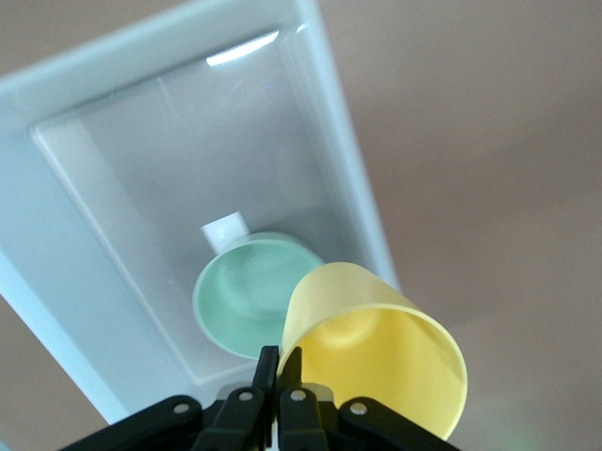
Q1. What's the biggest dimension of the small white label at pixel (225, 228)? (Unit: millimetres) Reply in plain English.
A1. Judging from the image, the small white label at pixel (225, 228) is about 39mm long.

Q2. How wide is the small white label at pixel (225, 228), for grasping purposes? (Unit: millimetres) Reply in plain English.
A2. A grasp on the small white label at pixel (225, 228) requires a jaw opening of about 26mm.

Q3. Tell which is farther away: the sage-green bowl at pixel (245, 292) or the yellow cup at pixel (376, 363). Reply in plain English.
A3. Between the sage-green bowl at pixel (245, 292) and the yellow cup at pixel (376, 363), the one lying at greater depth is the sage-green bowl.

Q4. depth of the small white label at pixel (225, 228)
(Unit: millimetres) Reply in plain English.
A4. The z-distance from the camera to the small white label at pixel (225, 228) is 335mm.

